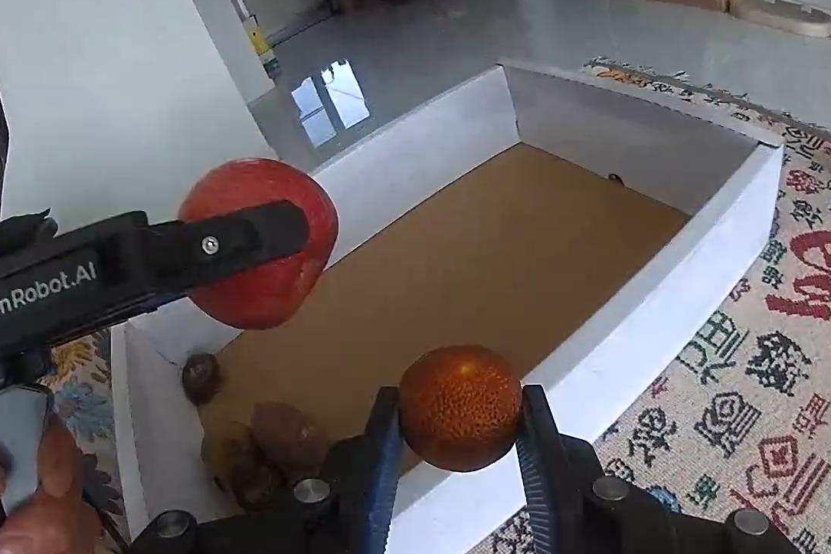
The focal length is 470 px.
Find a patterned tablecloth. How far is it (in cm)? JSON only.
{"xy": [796, 443], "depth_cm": 22.2}
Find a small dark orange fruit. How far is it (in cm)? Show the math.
Pixel: (460, 418)
Edges: (399, 408), (521, 408)
Apparent size = 521 - 399 = 122 px
Physical size ≈ 3.1 cm
Depth = focal length * physical size / apparent size = 470 * 3.1 / 122 = 11.9 cm
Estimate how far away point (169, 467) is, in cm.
26.2
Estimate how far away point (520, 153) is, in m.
0.50
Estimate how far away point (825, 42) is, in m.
1.57
